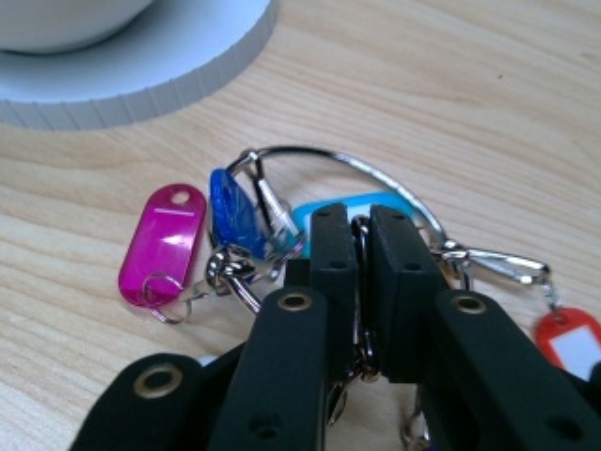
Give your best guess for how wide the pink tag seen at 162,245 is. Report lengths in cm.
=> Probably around 2.3 cm.
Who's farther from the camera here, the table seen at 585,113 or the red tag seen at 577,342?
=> The table is further.
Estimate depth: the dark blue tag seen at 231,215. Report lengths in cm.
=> It's roughly 12.1 cm from the lens.
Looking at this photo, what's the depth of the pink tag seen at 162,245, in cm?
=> Roughly 13.3 cm from the viewpoint.
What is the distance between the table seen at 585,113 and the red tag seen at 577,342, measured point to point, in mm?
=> My estimate is 117 mm.
